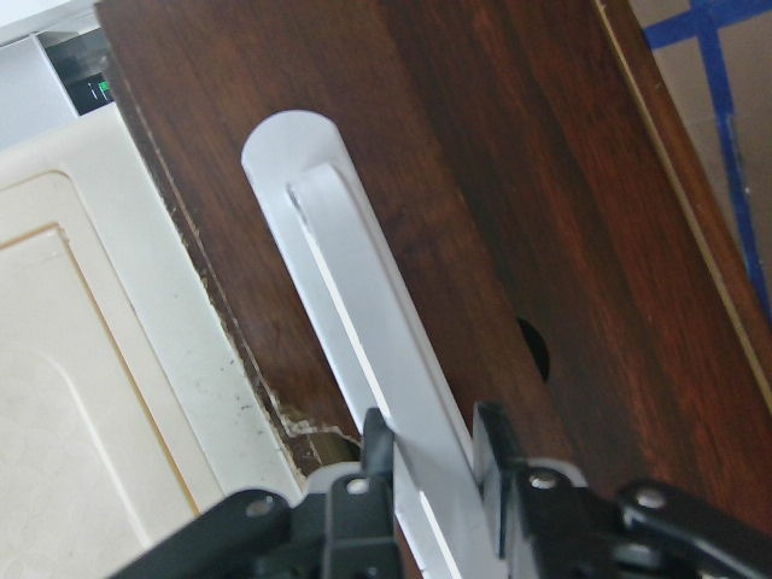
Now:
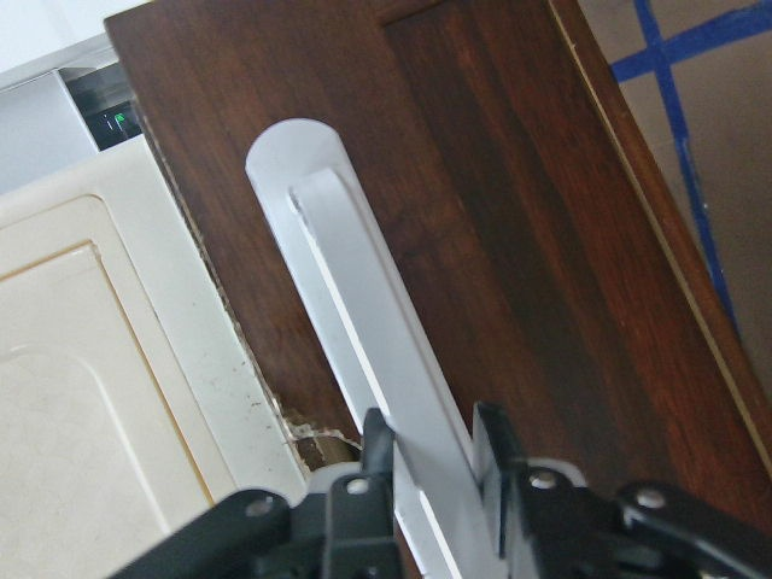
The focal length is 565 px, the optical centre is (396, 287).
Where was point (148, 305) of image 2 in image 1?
[124, 297]
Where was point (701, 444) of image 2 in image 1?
[730, 449]
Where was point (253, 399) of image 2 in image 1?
[243, 402]
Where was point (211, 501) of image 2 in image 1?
[196, 510]
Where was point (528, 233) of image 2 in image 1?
[549, 218]
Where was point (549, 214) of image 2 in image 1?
[572, 197]
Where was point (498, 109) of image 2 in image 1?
[518, 78]
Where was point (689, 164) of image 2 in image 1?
[731, 143]
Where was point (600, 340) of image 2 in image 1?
[625, 337]
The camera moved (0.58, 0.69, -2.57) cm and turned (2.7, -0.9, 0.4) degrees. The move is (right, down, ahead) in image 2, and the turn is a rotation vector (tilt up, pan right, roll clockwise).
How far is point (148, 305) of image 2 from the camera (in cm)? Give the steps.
In image 1: (124, 297)
Lens distortion: small
Corrected for the turn = (124, 297) rotated by (-2.7, 0.9, -0.4) degrees = (134, 325)
Parallax in y = 325 - 305 = 20 px
Pixels from centre = 325 - 287 = 38 px
Depth = (focal length * move down - pixels from centre * move ahead) / parallax = (565 * 0.69 - 38 * (-2.57)) / 20 = (389.85 - (-97.66)) / 20 = 487.51 / 20 = 24.4 cm
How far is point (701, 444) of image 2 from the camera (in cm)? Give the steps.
In image 1: (730, 449)
Lens distortion: small
Corrected for the turn = (730, 449) rotated by (-2.7, 0.9, -0.4) degrees = (748, 478)
Parallax in x = 748 - 701 = 47 px
Pixels from centre = 748 - 396 = 352 px
Depth = (focal length * move right - pixels from centre * move ahead) / parallax = (565 * 0.58 - 352 * (-2.57)) / 47 = (327.7 - (-904.64)) / 47 = 1232.34 / 47 = 26.2 cm
